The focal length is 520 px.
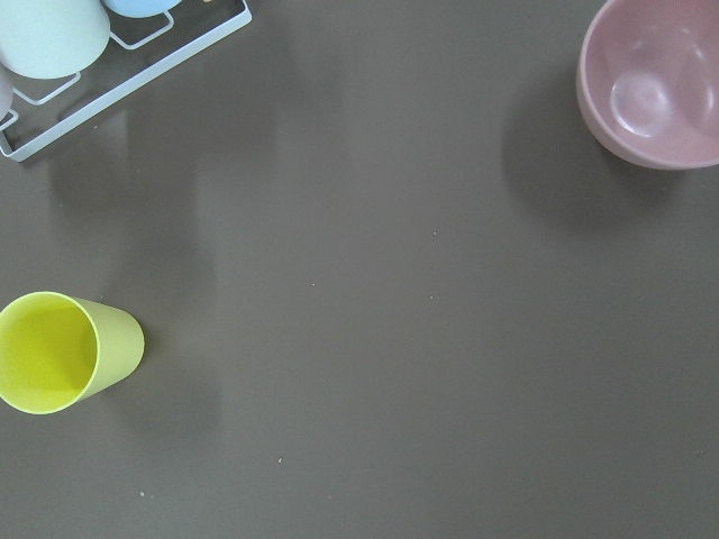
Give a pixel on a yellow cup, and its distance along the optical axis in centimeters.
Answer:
[55,355], 38.7 centimeters

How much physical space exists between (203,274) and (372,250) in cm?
13.4

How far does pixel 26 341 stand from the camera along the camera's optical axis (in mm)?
363

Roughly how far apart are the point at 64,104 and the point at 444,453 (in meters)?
0.412

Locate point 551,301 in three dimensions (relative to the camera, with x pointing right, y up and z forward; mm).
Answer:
(144, -22, 392)

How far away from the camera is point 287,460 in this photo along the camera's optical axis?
1.301 feet

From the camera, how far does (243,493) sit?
397 mm

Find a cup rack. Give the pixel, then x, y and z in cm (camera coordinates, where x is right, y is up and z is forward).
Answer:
(114, 80), at (-20.1, 15.7, 42.6)

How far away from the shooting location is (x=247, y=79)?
420 millimetres

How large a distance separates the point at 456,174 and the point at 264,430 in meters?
0.246

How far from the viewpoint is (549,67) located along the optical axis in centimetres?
40.4

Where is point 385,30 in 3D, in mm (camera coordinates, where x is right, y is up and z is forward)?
(21, 192, 415)

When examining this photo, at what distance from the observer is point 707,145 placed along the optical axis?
1.244ft

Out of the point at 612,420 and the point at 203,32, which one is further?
the point at 203,32

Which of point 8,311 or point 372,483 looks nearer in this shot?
point 8,311

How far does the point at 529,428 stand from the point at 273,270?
8.95 inches

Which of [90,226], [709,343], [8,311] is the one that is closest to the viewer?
[8,311]

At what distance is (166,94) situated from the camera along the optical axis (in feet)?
1.391

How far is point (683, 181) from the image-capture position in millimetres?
392
